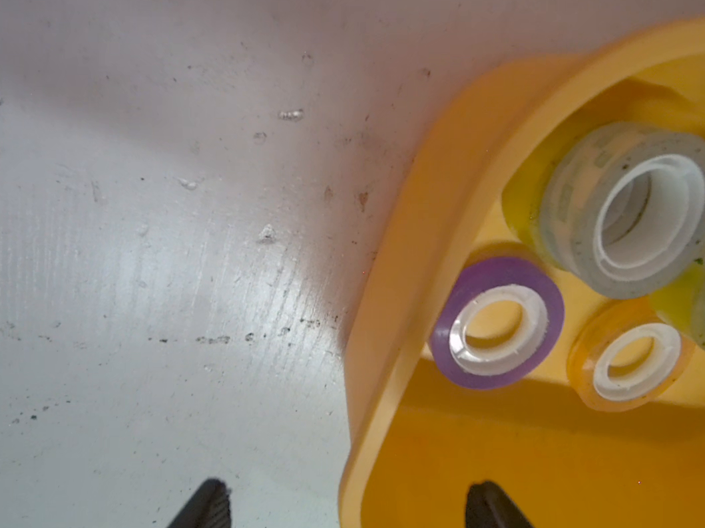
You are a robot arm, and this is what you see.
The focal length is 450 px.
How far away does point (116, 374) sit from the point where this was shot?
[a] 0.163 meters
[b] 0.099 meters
[a] 0.163 meters

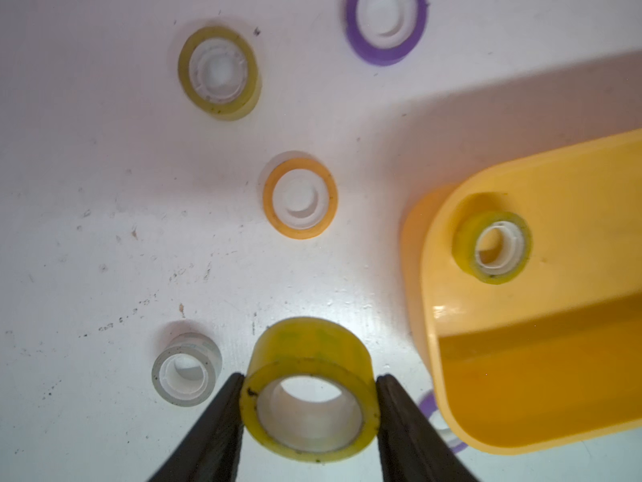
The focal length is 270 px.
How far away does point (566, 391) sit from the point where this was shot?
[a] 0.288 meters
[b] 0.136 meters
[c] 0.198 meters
[c] 0.198 meters

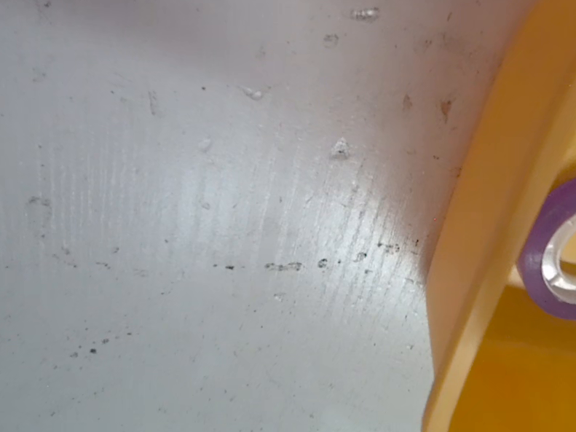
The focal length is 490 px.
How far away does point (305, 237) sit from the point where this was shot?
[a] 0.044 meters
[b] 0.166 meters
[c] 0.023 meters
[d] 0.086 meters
[b] 0.166 meters

